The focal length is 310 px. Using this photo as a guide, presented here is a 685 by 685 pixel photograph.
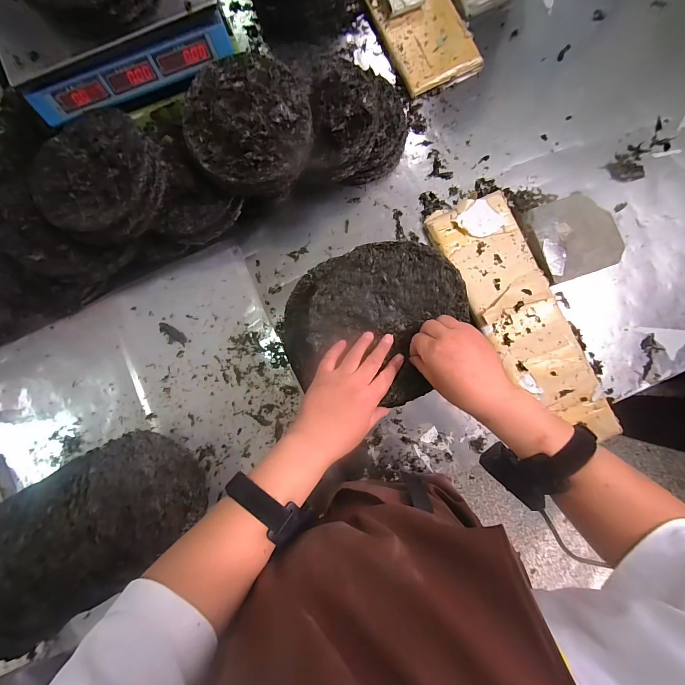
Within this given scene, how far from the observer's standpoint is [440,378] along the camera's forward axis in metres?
0.33

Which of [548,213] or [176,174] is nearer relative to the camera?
[176,174]

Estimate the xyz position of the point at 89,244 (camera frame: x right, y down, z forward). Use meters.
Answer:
(-0.402, -0.156, 0.490)

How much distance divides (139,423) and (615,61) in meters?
1.16

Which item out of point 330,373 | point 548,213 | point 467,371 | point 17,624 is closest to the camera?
point 467,371

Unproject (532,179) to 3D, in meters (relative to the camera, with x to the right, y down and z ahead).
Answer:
(0.377, -0.325, 0.616)

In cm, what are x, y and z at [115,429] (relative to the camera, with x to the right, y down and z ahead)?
(-42.9, 16.3, 58.3)

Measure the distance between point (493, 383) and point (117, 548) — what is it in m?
0.49

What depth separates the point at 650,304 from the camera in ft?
1.95

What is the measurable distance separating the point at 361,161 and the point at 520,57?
0.43m

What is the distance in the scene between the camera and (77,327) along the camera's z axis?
23.74 inches

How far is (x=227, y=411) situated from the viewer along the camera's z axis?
0.58 metres

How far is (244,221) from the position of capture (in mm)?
636

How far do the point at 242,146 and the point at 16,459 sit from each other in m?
0.72

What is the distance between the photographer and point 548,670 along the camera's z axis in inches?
6.24

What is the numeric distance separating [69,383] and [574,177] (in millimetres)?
1062

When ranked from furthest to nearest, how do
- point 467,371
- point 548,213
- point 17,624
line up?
point 548,213
point 17,624
point 467,371

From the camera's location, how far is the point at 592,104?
2.015 ft

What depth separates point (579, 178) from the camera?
610 millimetres

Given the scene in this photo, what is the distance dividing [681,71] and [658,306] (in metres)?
0.47

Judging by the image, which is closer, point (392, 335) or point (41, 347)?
point (392, 335)

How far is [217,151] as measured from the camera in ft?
1.52

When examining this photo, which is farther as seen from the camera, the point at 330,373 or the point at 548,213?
the point at 548,213
